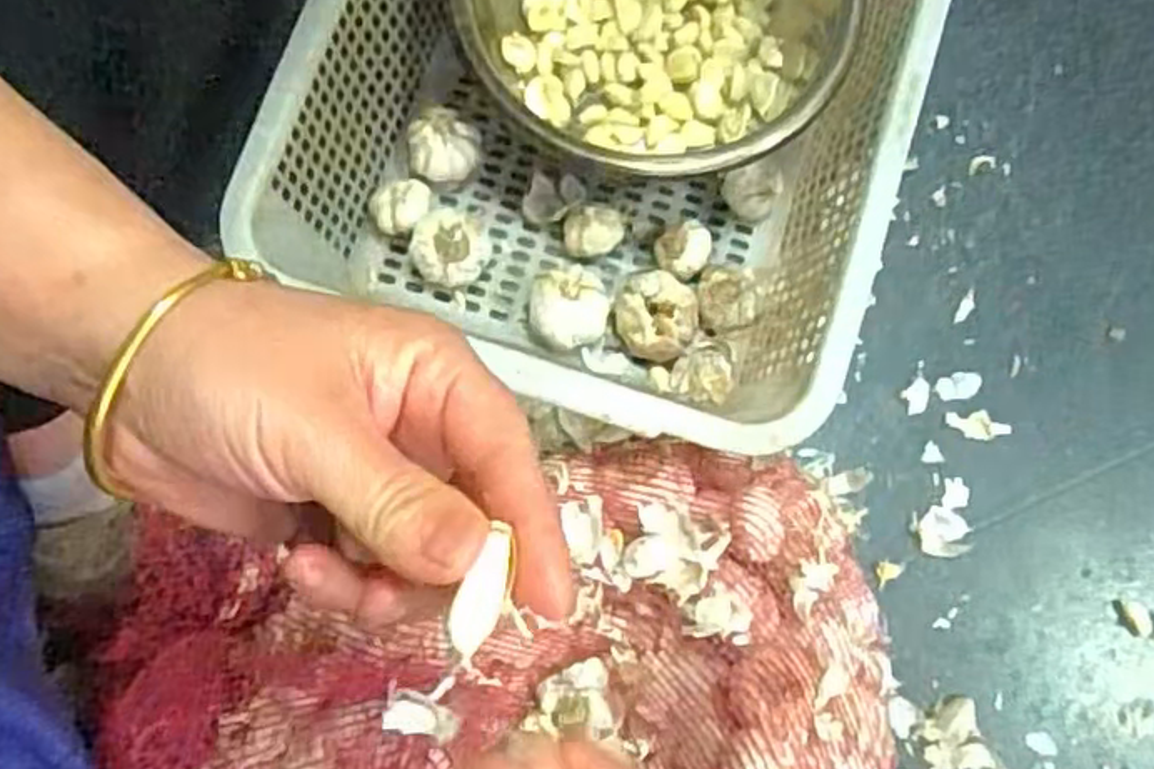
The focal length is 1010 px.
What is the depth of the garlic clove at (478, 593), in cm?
23.1
